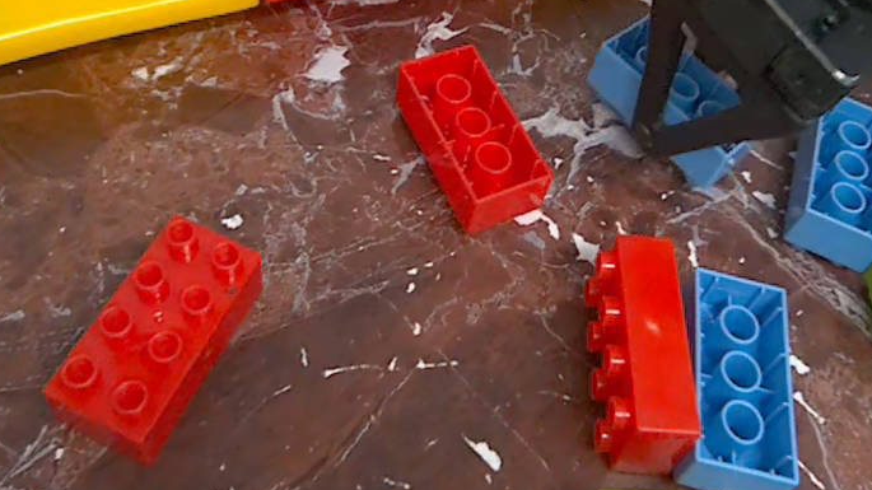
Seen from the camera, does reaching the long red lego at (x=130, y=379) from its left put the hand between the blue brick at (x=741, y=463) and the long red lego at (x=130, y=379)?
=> no
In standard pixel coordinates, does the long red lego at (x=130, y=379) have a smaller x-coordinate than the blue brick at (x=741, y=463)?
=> yes
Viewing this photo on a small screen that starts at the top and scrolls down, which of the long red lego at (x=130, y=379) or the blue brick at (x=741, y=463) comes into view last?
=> the blue brick
